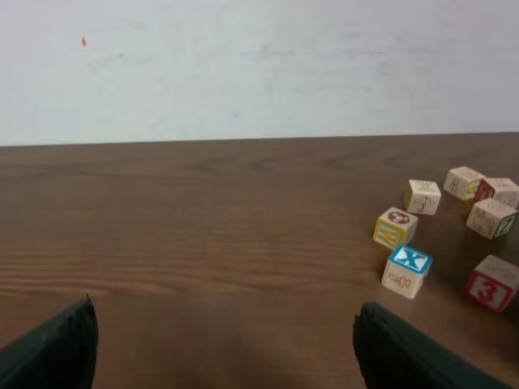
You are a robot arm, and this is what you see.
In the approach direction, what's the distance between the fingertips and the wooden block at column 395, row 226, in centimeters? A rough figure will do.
roughly 23 centimeters
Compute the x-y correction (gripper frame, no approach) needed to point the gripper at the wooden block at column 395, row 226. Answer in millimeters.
right: 166 millimeters, down: 107 millimeters
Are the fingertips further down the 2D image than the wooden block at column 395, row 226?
yes
